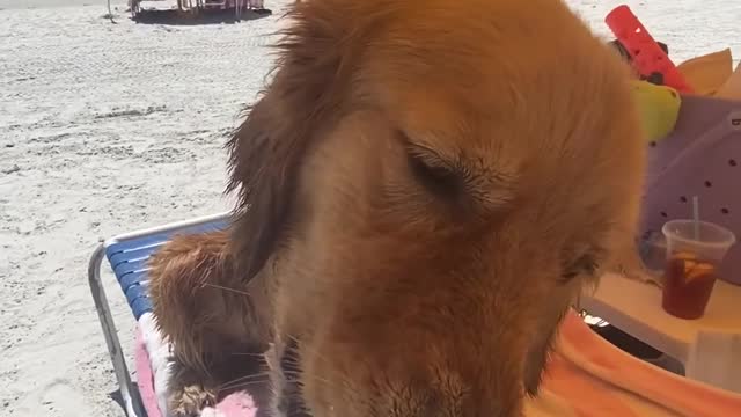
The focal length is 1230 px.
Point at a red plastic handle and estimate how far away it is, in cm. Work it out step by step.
Pixel: (644, 49)
Endpoints: (610, 12), (683, 92)
Size in pixels = sqrt((683 - 610)^2 + (92 - 12)^2) = 108 px
Real size ≈ 14.5 cm
Distance = focal length * real size / size in pixels = 1230 * 14.5 / 108 = 165.1 cm
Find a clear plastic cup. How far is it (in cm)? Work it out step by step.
Pixel: (692, 265)
Endpoints: (680, 317), (703, 221)
Size in pixels = sqrt((703 - 680)^2 + (317 - 221)^2) = 99 px
Real size ≈ 12.2 cm
Distance = focal length * real size / size in pixels = 1230 * 12.2 / 99 = 151.6 cm
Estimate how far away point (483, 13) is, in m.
1.13
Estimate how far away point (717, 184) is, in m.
1.60
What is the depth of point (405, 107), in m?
1.12
